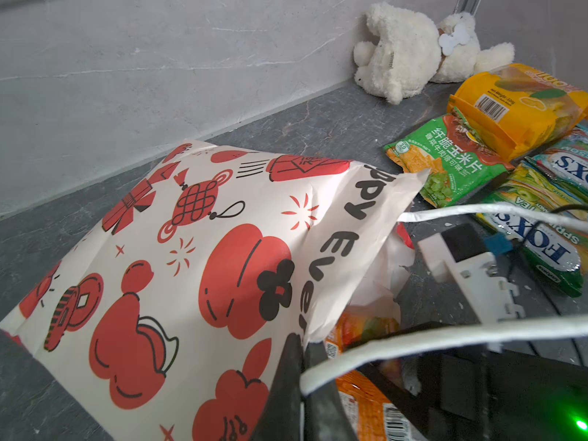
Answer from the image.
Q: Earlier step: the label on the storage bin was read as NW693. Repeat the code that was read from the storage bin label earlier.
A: The storage bin label read NW693.
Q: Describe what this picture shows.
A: A white paper bag with red festive drawings lies on a grey surface near colourful snack packets, white cables and fluffy white plush toys by a wall.
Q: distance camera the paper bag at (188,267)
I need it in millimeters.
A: 156 millimetres
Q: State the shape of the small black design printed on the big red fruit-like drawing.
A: It is shaped like a flower with rounded petals.
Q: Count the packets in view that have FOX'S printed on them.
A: There are two packets with FOX'S printed on them.
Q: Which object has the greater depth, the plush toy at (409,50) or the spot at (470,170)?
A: The plush toy at (409,50)
